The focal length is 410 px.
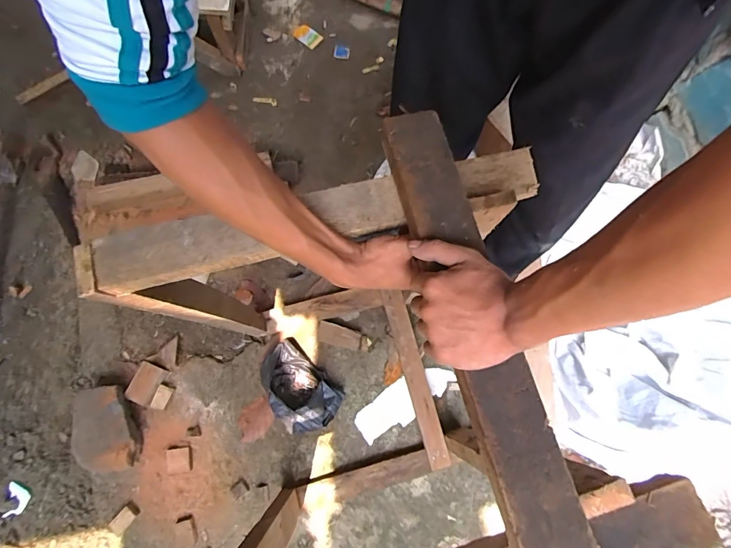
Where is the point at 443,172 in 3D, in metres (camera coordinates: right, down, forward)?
(0.081, -0.105, 0.427)

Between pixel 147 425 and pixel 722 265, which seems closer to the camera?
pixel 722 265

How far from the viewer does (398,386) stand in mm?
1066

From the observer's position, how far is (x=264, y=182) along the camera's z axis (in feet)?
1.18

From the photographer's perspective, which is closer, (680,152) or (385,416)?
(385,416)

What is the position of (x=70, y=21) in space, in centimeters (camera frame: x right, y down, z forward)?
(-17.8, -15.2, 24.5)

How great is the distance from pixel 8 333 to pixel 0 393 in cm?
14.7

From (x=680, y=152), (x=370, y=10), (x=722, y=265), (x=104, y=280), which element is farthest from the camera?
(x=370, y=10)

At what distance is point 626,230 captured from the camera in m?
0.22

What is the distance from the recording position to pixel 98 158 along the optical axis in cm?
120.7

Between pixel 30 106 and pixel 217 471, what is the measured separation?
119.3 cm

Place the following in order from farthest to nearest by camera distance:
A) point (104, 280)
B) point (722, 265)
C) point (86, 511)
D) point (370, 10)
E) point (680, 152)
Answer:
point (370, 10), point (680, 152), point (86, 511), point (104, 280), point (722, 265)

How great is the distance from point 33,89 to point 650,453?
2.01 metres

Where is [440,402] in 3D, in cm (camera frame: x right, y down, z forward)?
(19.5, 33.4, 106.5)

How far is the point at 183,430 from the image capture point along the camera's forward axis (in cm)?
103.2

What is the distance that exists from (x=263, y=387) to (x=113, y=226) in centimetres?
61.7

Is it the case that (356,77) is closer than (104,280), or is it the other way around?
(104,280)

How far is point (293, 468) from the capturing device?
1016 mm

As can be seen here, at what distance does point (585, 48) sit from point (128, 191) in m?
1.06

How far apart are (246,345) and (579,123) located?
900 mm

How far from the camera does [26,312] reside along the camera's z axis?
1056 mm

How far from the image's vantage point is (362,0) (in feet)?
4.58

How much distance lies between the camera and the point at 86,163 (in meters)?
1.20
